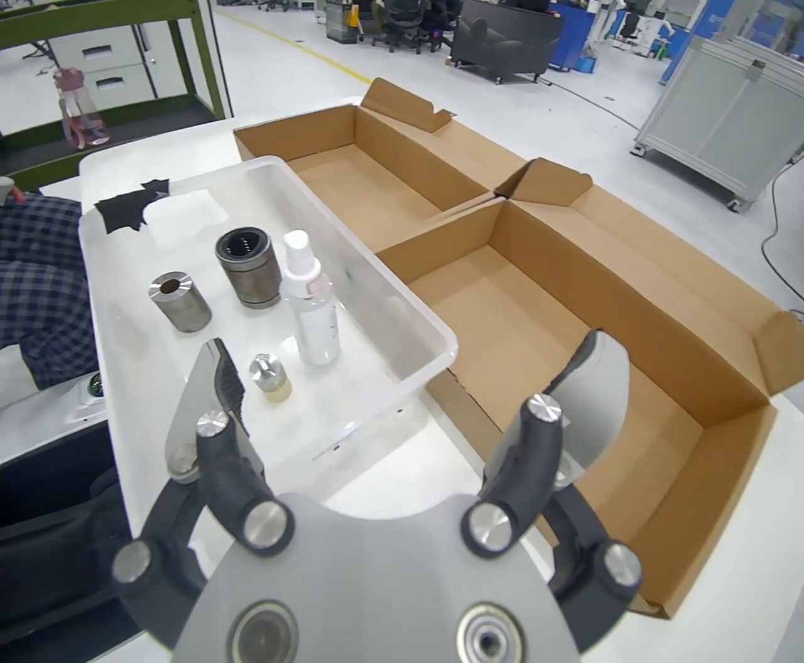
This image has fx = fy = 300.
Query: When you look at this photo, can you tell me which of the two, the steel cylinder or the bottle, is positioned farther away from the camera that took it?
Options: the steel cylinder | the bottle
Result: the steel cylinder
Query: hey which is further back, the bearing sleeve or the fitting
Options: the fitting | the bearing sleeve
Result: the bearing sleeve
